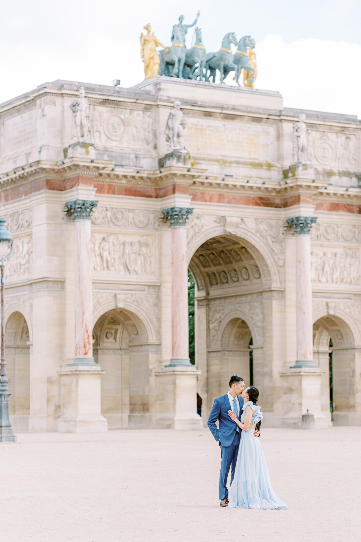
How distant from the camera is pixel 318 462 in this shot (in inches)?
1006

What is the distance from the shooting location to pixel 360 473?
22641 mm

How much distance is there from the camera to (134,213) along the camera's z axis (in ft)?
153

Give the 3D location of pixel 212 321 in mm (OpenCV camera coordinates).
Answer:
(1511, 2420, 53562)

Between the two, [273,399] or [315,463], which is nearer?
[315,463]

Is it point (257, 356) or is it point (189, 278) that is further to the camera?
point (189, 278)

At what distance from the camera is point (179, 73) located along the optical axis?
49.2 meters

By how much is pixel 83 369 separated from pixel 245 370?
12.9 meters

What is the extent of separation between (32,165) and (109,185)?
3.34m

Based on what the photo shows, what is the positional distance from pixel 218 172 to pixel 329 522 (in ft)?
112

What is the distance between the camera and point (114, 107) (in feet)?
153

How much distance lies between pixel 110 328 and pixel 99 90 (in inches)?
408

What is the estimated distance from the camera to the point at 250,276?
51.0m

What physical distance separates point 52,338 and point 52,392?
213 cm

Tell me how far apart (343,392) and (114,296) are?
13173 mm

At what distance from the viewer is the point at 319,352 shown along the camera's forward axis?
178ft

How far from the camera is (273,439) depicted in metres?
36.0

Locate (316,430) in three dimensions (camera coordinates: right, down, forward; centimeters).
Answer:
(537, 628, 4438)

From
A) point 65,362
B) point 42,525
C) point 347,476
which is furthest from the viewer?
point 65,362

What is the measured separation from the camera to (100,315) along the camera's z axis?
45906 millimetres

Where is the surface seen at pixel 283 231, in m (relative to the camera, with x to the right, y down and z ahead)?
(4.56, -1.76, 49.81)

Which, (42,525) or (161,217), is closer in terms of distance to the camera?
(42,525)

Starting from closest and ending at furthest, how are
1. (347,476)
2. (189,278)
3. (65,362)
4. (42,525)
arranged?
(42,525)
(347,476)
(65,362)
(189,278)
